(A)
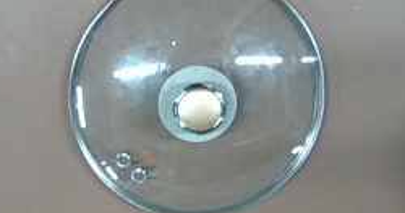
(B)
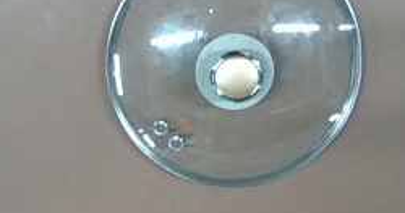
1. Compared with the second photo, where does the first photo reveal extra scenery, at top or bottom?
top
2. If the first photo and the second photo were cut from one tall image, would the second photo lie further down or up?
down
